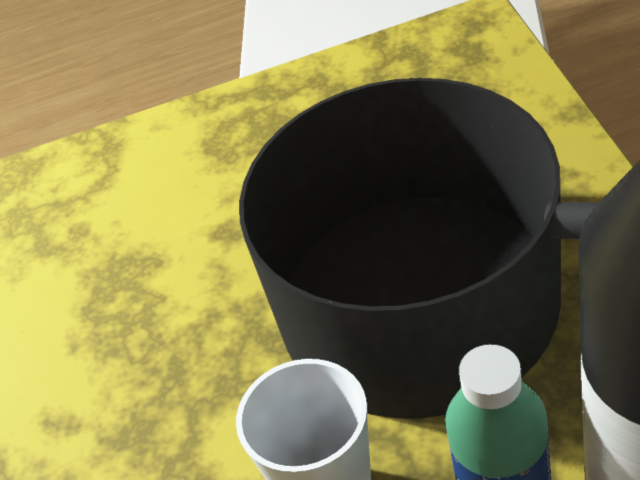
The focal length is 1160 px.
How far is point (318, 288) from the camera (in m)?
0.817
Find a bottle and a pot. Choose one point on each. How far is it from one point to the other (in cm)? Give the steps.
Bottle: at (497, 421), depth ≈ 57.8 cm
Pot: at (410, 235), depth ≈ 83.5 cm
Gap in the image plane ≈ 9.7 cm
Depth gap = 83.5 - 57.8 = 25.7 cm
Total distance = √(gap in the image plane² + depth gap²) = √(9.7² + 25.7²) = 27.5 cm
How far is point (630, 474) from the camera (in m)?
0.562
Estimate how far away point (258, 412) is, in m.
0.663
